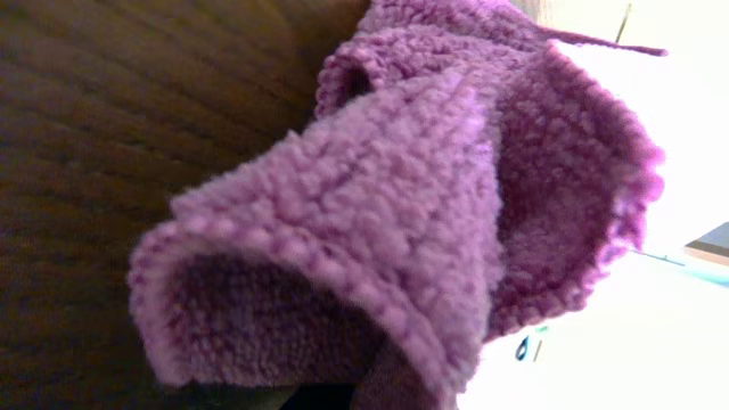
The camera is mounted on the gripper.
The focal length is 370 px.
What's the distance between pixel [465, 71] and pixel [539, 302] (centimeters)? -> Best guess: 5.1 centimeters.
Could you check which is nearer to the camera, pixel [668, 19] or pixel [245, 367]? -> Pixel [245, 367] is the nearer one.
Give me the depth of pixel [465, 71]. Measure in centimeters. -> Roughly 8.2 centimeters.
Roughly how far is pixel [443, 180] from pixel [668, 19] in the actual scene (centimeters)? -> It's about 61.2 centimeters.
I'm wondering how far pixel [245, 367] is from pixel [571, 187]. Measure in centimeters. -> approx 6.8 centimeters
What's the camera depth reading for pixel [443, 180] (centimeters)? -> It's 6.0 centimeters away.
